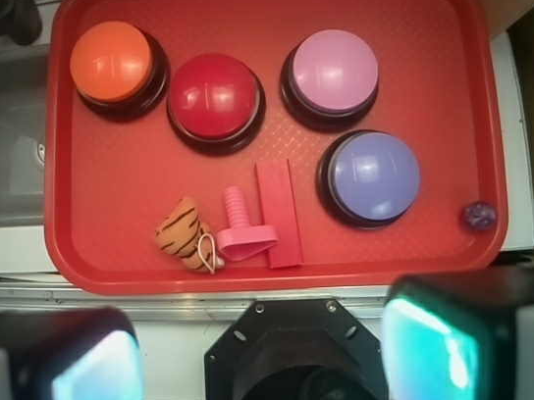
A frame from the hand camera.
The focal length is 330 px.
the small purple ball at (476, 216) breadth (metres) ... 0.03
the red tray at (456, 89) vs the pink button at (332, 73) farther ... red tray
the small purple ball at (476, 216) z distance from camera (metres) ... 0.28
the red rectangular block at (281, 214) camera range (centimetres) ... 27
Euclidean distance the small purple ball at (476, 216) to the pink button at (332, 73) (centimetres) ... 18
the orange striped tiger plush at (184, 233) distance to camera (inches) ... 10
